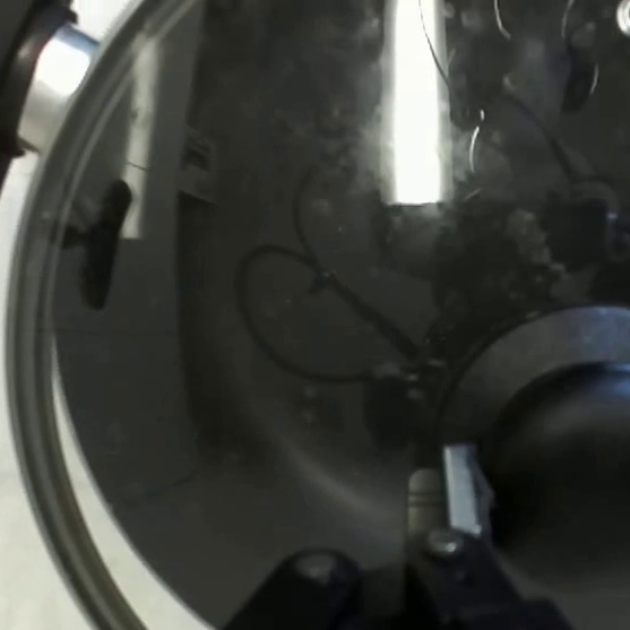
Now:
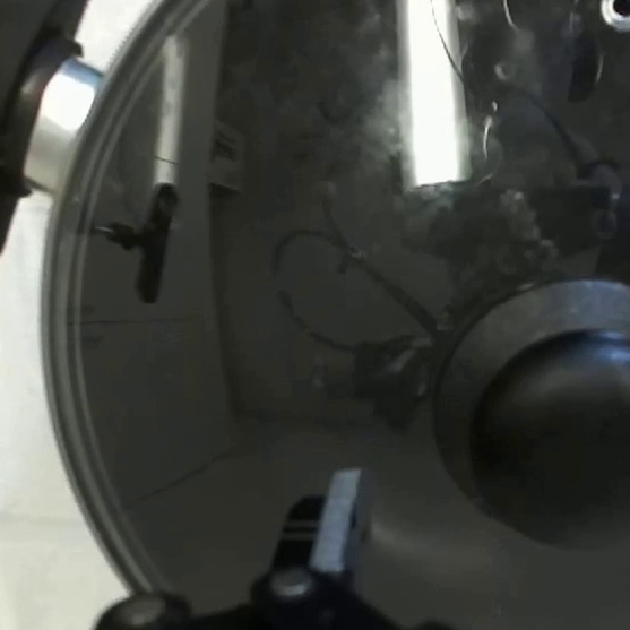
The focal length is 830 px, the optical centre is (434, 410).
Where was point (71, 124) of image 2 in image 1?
[64, 89]
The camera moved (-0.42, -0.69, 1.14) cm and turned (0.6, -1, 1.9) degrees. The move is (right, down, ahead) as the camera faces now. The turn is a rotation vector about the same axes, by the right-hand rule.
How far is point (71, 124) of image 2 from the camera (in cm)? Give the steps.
Same point in image 1: (64, 89)
Lens distortion: small
Without the rotation = (64, 89) rotated by (-0.6, 1, -1.9) degrees = (72, 113)
Shift in y = 113 - 124 = -11 px
Pixels from centre = 113 - 410 = -297 px
Depth = (focal length * move down - pixels from centre * move ahead) / shift = (830 * (-0.69) - (-297) * 1.14) / (-11) = (-572.7 - (-338.58)) / (-11) = -234.12 / (-11) = 21.3 cm
